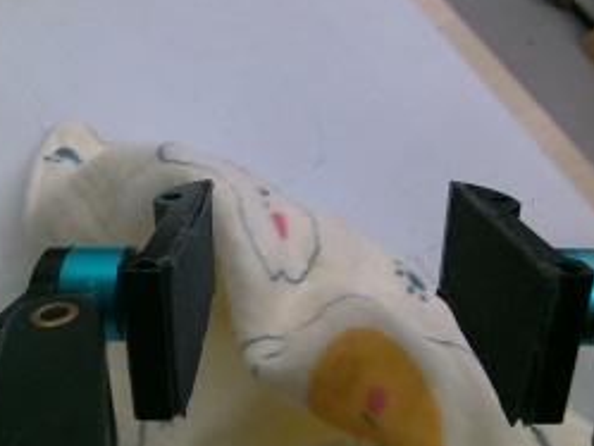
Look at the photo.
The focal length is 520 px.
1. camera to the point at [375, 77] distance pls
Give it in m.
0.330 m
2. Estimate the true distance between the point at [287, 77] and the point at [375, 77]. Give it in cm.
7.4 cm
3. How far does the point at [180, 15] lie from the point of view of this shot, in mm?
265 mm
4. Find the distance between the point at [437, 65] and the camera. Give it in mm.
382 mm
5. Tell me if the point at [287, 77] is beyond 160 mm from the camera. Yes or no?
yes
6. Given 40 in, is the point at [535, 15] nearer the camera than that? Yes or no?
no
